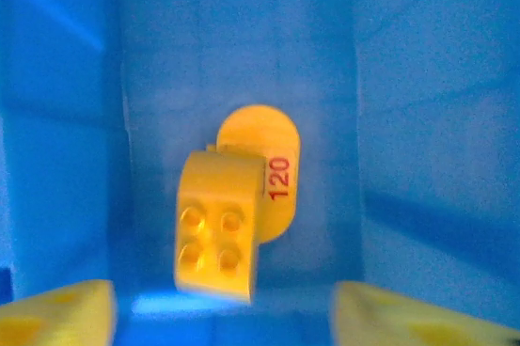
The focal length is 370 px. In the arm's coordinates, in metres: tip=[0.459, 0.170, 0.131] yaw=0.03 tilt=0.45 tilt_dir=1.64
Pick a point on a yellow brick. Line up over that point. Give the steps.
Yellow brick: at (215, 223)
Spot straight below the gripper: (225, 252)
Error right in the picture ≈ -0.004 m
Error up in the picture ≈ 0.011 m
Picture right, in the arm's axes = (cos(yaw), sin(yaw)) = (cos(0.03), sin(0.03)) = (1.000, 0.030)
Picture up, in the arm's axes = (-sin(yaw), cos(yaw)) = (-0.030, 1.000)
Move = error right * picture right + error up * picture up = -0.004 * (1.000, 0.030) + 0.011 * (-0.030, 1.000) = (-0.004, 0.011) m
Target = tip + move = (0.459, 0.170) + (-0.004, 0.011) = (0.455, 0.181) m
Length of the move = sqrt((-0.004)^2 + 0.011^2) = 0.012 m
Lined up before moving (within 0.02 m)? 0.012 < 0.02, so yes
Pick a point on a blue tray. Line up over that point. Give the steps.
Blue tray: at (409, 130)
Spot straight below the gripper: (225, 252)
Error right in the picture ≈ 0.073 m
Error up in the picture ≈ 0.048 m
Picture right, in the arm's axes = (cos(yaw), sin(yaw)) = (cos(0.03), sin(0.03)) = (1.000, 0.030)
Picture up, in the arm's axes = (-sin(yaw), cos(yaw)) = (-0.030, 1.000)
Move = error right * picture right + error up * picture up = 0.073 * (1.000, 0.030) + 0.048 * (-0.030, 1.000) = (0.072, 0.050) m
Target = tip + move = (0.459, 0.170) + (0.072, 0.050) = (0.531, 0.220) m
Length of the move = sqrt(0.072^2 + 0.050^2) = 0.088 m
Lined up before moving (within 0.02 m)? 0.088 >= 0.02, so no
